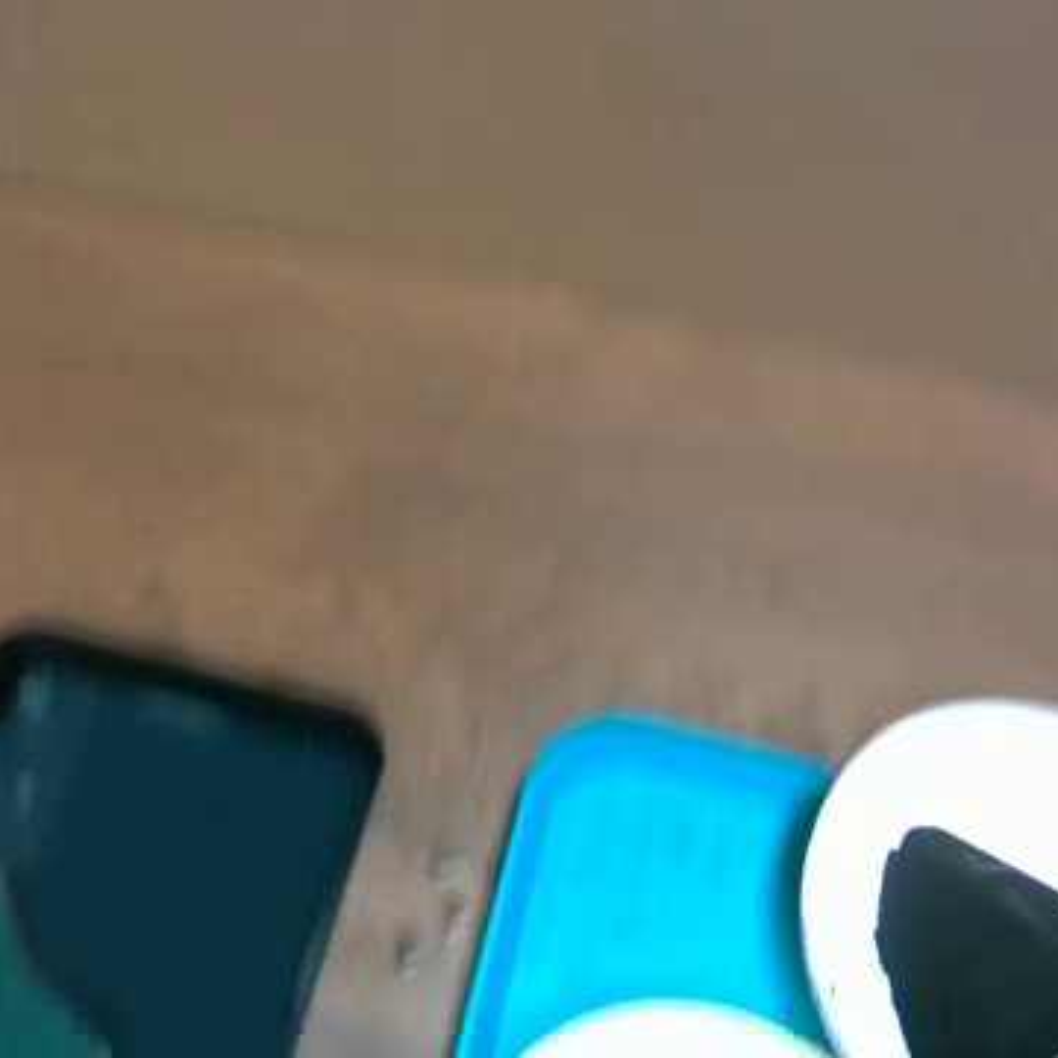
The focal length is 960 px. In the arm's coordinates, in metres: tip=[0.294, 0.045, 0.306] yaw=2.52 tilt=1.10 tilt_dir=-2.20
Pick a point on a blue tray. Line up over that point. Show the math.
Blue tray: pixel (642, 912)
Where the gripper would land: below the image
Error right in the image ≈ 0.102 m
Error up in the image ≈ 0.082 m
Image right, in the arm's axes = (cos(yaw), sin(yaw)) = (cos(2.52), sin(2.52)) = (-0.813, 0.582)
Image up, in the arm's axes = (-sin(yaw), cos(yaw)) = (-0.582, -0.813)
Move = error right · image right + error up · image up = 0.102 · (-0.813, 0.582) + 0.082 · (-0.582, -0.813) = (-0.131, -0.007) m
Goal = tip + move = (0.294, 0.045) + (-0.131, -0.007) = (0.163, 0.038) m
Length of the move = √((-0.131)² + (-0.007)²) = 0.131 m
Lined up to begin with (within 0.02 m)? 0.131 ≥ 0.02, so no
